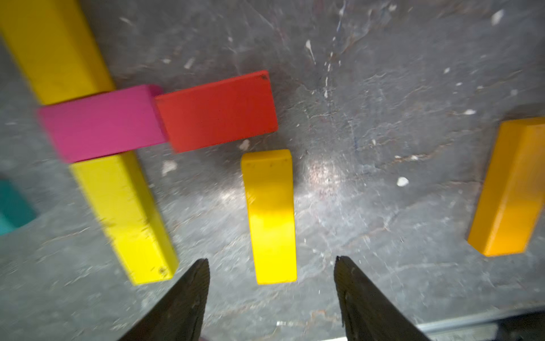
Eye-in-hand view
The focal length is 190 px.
(1) How far is the spot at pixel (x=167, y=227) away from the magenta block near (x=100, y=124) (metres)?
Solution: Approx. 0.075 m
(2) How far is the spot at pixel (x=102, y=269) away from the spot at pixel (x=241, y=91) (metres)?
Solution: Approx. 0.169 m
(3) How far is the short yellow block near (x=270, y=215) away from the red block near (x=218, y=111) (metres)?
Solution: Approx. 0.066 m
(4) How far is the spot at pixel (x=493, y=139) away from the spot at pixel (x=272, y=122) (metres)?
Solution: Approx. 0.151 m
(5) How far is the spot at pixel (x=311, y=142) away from the spot at pixel (x=330, y=95) (metres)?
Solution: Approx. 0.028 m
(6) What's the camera's distance to the magenta block near (x=100, y=124) (metres)?
Solution: Approx. 0.099 m
